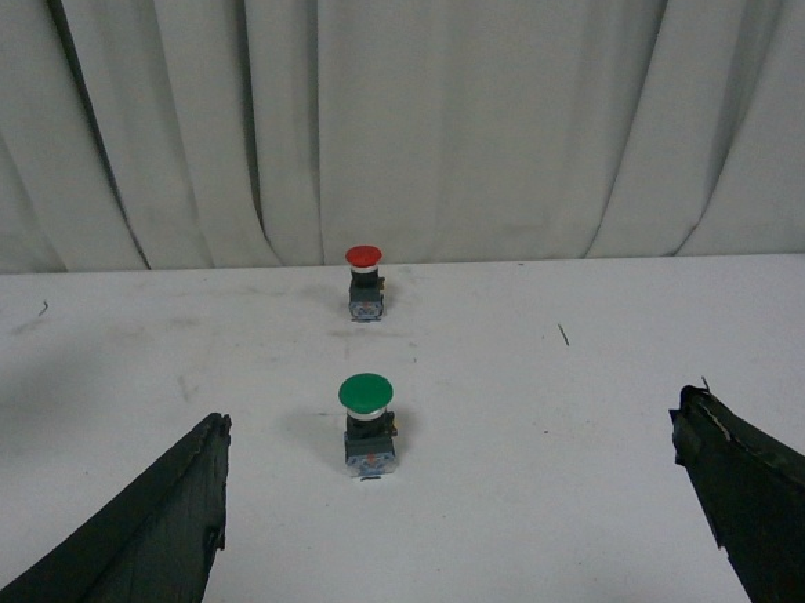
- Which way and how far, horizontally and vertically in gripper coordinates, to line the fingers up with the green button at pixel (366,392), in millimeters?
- 23 mm to the left, 180 mm down.
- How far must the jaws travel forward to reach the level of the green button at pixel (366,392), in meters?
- 0.218 m.
